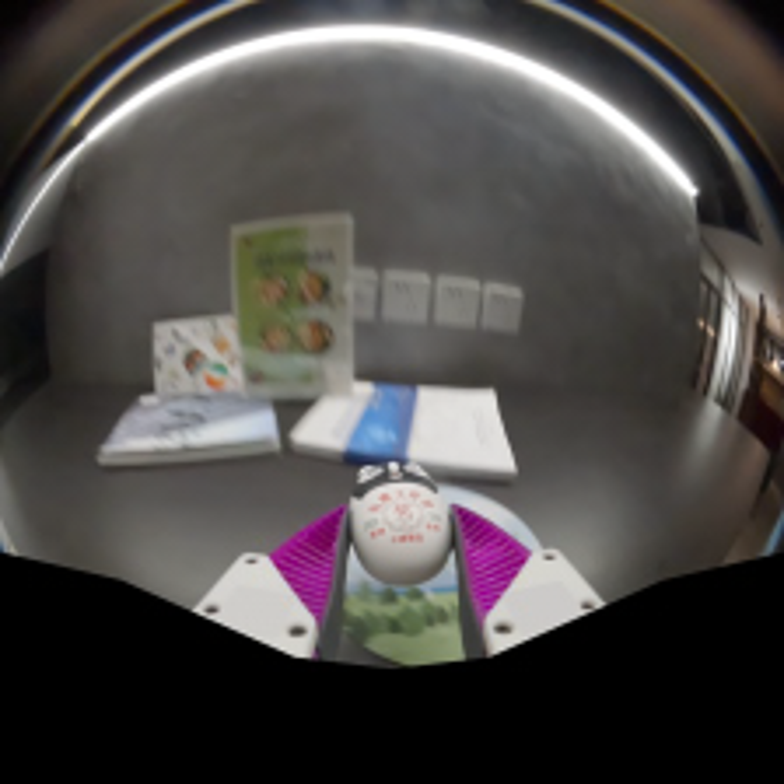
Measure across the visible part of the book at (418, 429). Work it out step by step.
Real size ≈ 30.9 cm
Edge pixels: (299, 422), (505, 435)
Size in the image = √((505 − 299)² + (435 − 422)²) = 206 px
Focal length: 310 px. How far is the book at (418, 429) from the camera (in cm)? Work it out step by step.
Distance = focal length × real size ÷ size in the image = 310 × 30.9 ÷ 206 = 46.5 cm
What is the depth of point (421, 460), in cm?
37.8
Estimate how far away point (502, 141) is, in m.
0.46
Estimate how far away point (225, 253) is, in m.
0.50
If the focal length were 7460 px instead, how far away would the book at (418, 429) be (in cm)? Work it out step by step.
Distance = focal length × real size ÷ size in the image = 7460 × 30.9 ÷ 206 = 1119.0 cm
